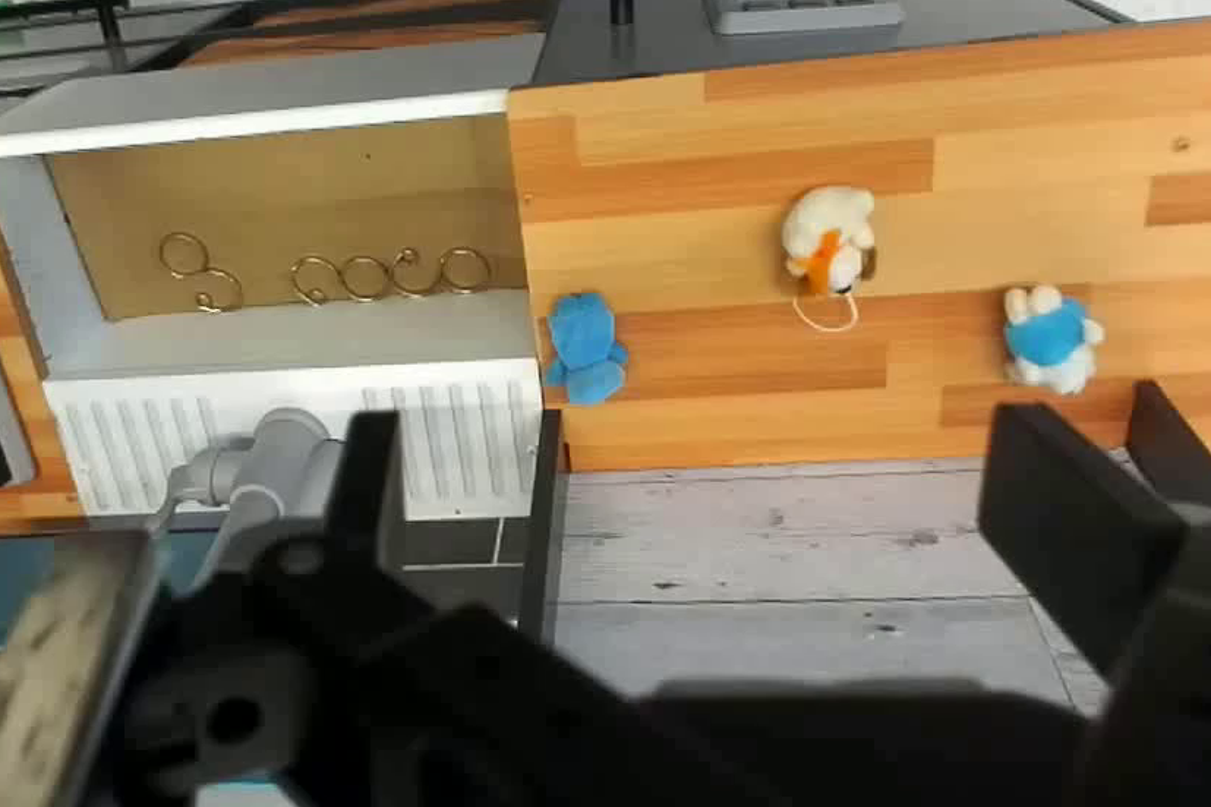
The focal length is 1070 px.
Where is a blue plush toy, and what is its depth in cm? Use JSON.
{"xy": [590, 359], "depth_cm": 63.6}
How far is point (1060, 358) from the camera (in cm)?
57.2
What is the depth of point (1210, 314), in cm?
59.5
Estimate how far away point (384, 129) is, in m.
0.70
